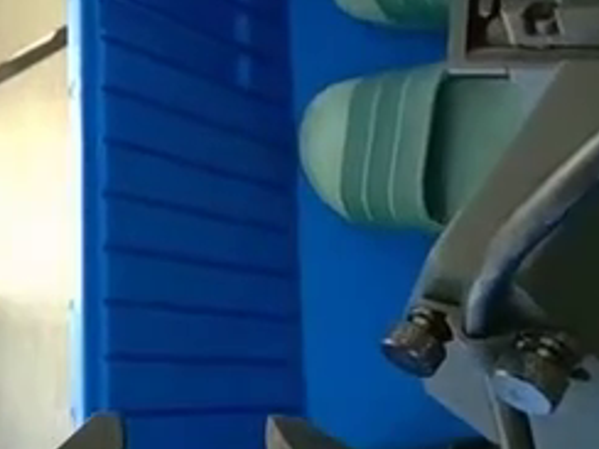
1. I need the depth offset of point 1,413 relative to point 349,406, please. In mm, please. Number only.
2142
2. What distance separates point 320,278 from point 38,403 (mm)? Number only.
2236
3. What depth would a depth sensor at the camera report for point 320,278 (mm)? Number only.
594
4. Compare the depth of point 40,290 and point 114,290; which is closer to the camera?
point 114,290
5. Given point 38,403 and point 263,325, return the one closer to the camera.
point 263,325
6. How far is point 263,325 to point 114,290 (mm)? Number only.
132
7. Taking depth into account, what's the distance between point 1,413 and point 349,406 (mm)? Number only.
2476
